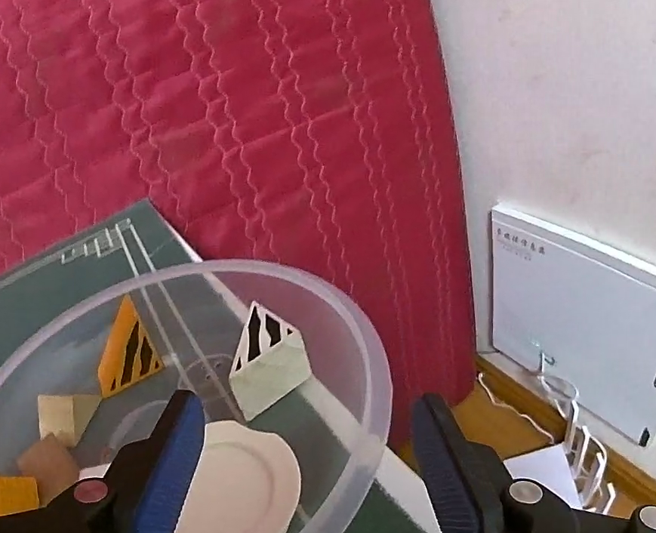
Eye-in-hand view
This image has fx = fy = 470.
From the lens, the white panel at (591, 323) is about 66.7 cm away.
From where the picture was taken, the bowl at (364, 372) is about 18.2 cm away.
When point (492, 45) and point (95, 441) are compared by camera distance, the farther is point (492, 45).
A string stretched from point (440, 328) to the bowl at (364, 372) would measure 73.5 cm.
